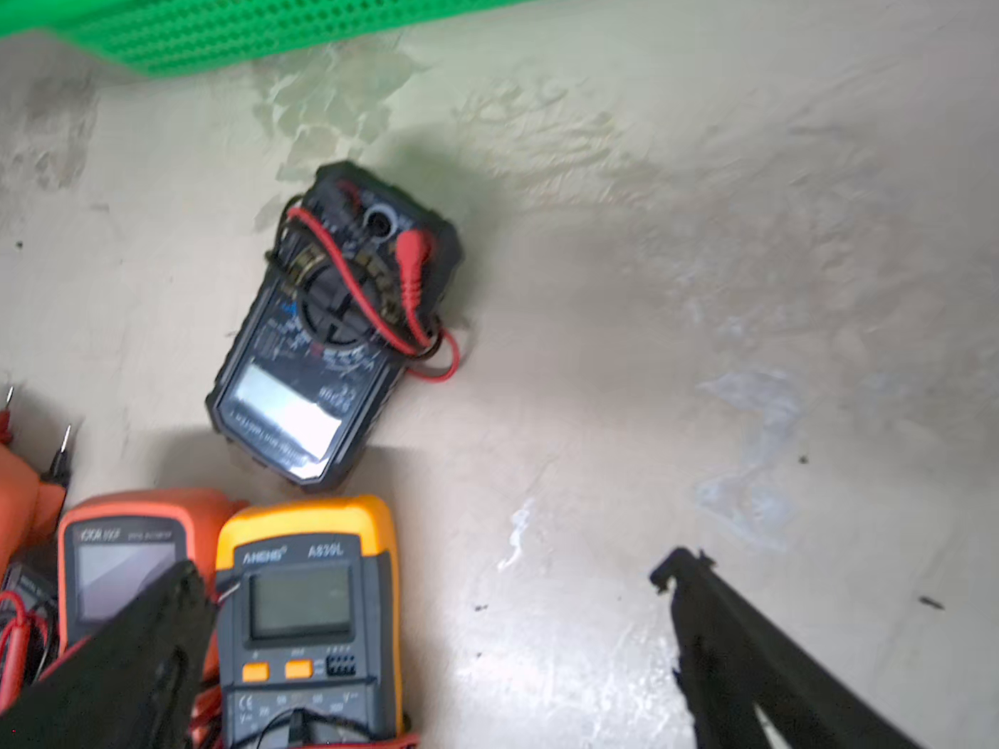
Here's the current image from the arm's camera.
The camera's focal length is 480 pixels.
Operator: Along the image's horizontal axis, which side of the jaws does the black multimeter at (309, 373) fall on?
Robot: left
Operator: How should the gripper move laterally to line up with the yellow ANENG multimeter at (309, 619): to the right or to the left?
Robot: left
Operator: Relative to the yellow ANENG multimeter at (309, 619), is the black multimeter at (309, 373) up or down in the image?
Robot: up
